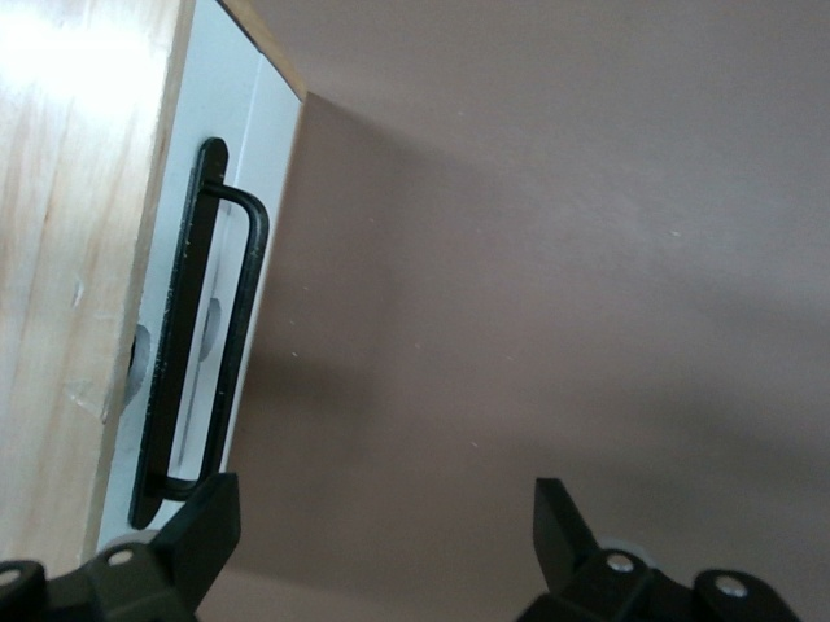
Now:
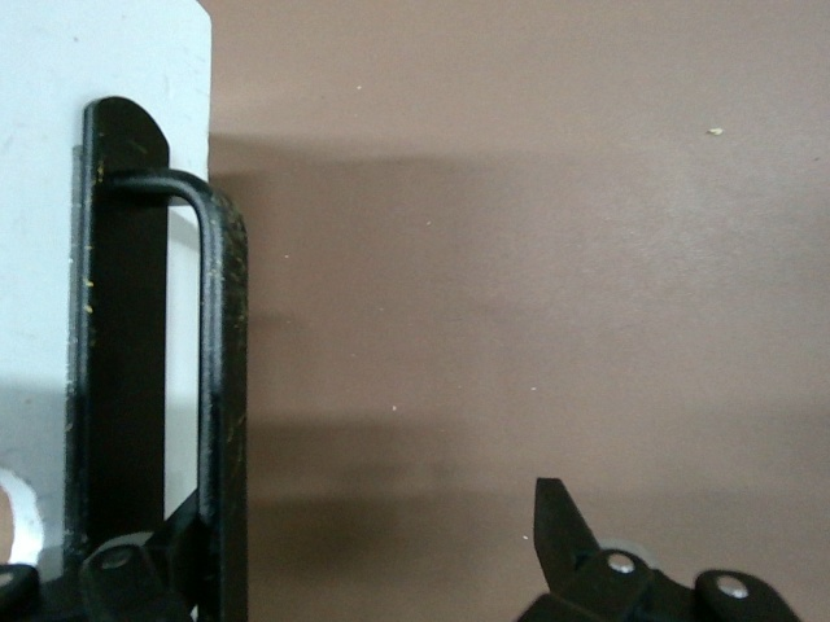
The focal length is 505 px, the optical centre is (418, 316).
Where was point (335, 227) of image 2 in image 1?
[414, 211]
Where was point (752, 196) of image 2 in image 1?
[671, 278]
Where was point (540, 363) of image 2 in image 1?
[517, 339]
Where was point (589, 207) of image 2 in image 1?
[579, 253]
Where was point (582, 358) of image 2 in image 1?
[542, 343]
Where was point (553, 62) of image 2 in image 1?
[591, 150]
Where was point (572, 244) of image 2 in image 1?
[561, 273]
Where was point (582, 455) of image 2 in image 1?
[523, 399]
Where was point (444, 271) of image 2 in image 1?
[477, 264]
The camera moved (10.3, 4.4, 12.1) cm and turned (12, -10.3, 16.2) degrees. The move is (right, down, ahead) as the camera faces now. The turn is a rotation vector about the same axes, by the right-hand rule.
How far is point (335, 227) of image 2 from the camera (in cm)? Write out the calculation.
In image 1: (414, 211)
Lens distortion: small
With the camera's turn undone = (414, 211) rotated by (-12, 10.3, -16.2) degrees = (490, 309)
Disparity in x = 490 - 335 = 155 px
Pixels from centre = 490 - 418 = 72 px
Depth = (focal length * move right - pixels from centre * move ahead) / disparity = (505 * 10.3 - 72 * 12.1) / 155 = (5201.5 - 871.2) / 155 = 4330.3 / 155 = 27.9 cm
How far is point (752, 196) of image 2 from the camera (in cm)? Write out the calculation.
In image 1: (671, 278)
Lens distortion: small
With the camera's turn undone = (671, 278) rotated by (-12, 10.3, -16.2) degrees = (785, 294)
Disparity in y = 294 - 196 = 98 px
Pixels from centre = 294 - 316 = -22 px
Depth = (focal length * move down - pixels from centre * move ahead) / disparity = (505 * 4.4 - (-22) * 12.1) / 98 = (2222 - (-266.2)) / 98 = 2488.2 / 98 = 25.4 cm
